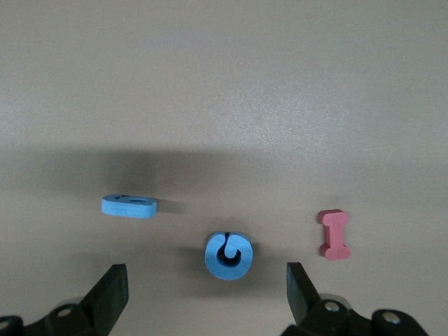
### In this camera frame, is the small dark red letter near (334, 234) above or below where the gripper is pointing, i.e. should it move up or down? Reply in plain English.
For the jaws to point directly at the small dark red letter near (334, 234), the camera frame direction is up.

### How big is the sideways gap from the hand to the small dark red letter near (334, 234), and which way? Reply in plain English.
For the fingers to line up with the small dark red letter near (334, 234), the hand should shift 8.2 centimeters right.

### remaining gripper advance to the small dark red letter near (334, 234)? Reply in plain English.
Along the tool axis, the small dark red letter near (334, 234) sits beyond the tool tip by 1.4 centimeters.

